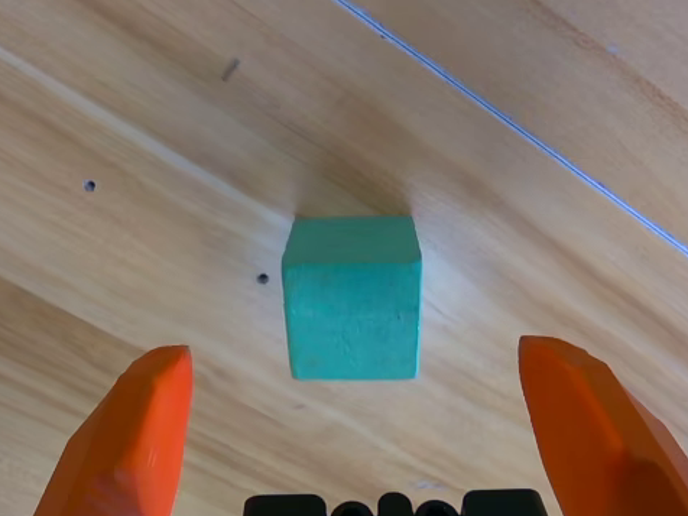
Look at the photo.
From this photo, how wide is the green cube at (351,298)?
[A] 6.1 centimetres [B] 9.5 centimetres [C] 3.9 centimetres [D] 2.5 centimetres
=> [C]
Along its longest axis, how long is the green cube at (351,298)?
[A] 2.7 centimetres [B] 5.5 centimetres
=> [B]
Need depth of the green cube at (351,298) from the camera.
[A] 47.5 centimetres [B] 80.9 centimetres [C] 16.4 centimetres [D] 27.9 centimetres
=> [C]
